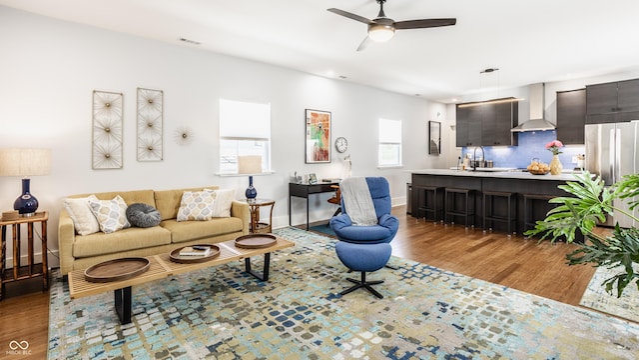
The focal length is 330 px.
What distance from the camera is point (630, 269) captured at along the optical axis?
57.8 inches

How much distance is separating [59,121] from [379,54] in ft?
14.5

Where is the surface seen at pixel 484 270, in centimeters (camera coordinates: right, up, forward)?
(186, -102, 373)

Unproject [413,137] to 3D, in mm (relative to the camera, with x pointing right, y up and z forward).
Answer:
(2532, 1139, 8891)

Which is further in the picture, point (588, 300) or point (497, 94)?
point (497, 94)

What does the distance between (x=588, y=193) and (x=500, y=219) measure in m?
3.98

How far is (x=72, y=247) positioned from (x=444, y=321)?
11.5 feet

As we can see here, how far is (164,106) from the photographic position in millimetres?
4668

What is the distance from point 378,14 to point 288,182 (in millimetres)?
3332

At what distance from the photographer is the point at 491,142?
329 inches

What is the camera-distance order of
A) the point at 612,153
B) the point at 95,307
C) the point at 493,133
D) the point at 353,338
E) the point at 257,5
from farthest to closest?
the point at 493,133
the point at 612,153
the point at 257,5
the point at 95,307
the point at 353,338

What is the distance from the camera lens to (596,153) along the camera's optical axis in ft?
20.1

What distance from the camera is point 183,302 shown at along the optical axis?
9.61ft

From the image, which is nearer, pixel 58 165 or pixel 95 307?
pixel 95 307

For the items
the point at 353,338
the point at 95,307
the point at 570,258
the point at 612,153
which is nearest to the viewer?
the point at 570,258

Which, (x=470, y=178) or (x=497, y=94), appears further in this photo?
(x=497, y=94)

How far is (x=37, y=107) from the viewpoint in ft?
12.5

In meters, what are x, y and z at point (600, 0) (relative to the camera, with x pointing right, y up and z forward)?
(2.93, 1.87, 3.45)

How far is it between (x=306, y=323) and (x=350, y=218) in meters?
1.40

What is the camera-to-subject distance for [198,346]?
7.43ft

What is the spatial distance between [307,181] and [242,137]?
147 centimetres

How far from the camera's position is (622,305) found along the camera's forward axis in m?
2.85

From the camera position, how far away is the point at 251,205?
4910 millimetres
